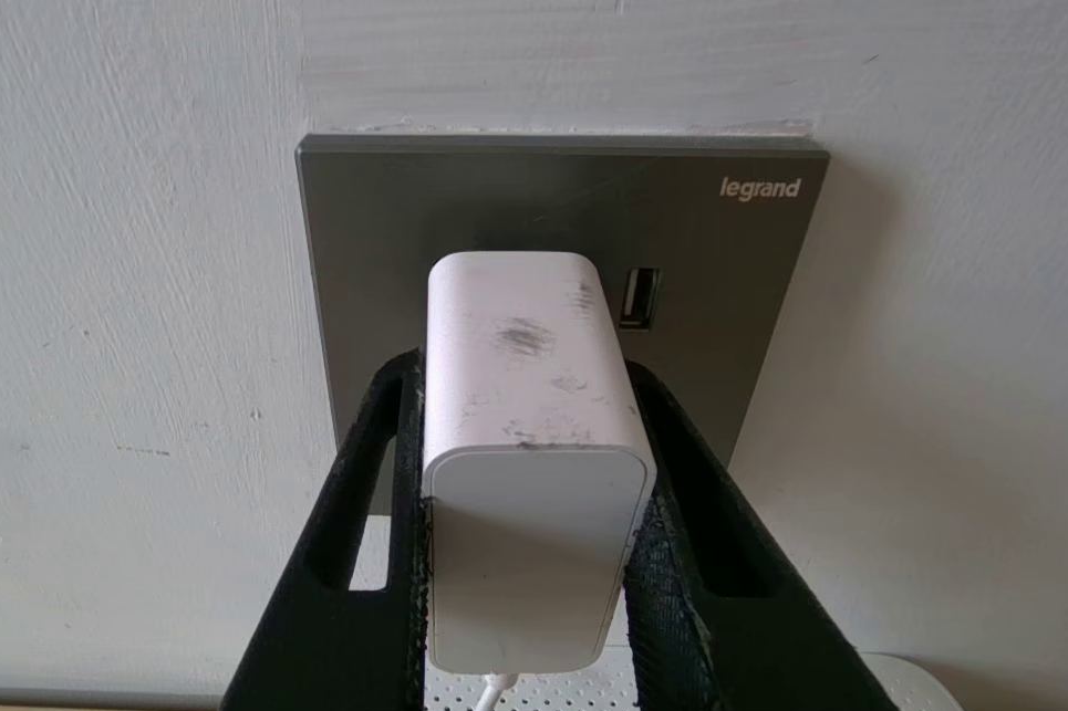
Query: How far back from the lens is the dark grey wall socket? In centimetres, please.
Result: The distance between the lens and the dark grey wall socket is 13.6cm.
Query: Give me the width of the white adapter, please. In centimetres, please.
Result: In reality, the white adapter is 3.0cm wide.
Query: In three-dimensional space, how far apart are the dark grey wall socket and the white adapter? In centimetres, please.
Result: Measured point to point, the dark grey wall socket and the white adapter are 5.6cm apart.
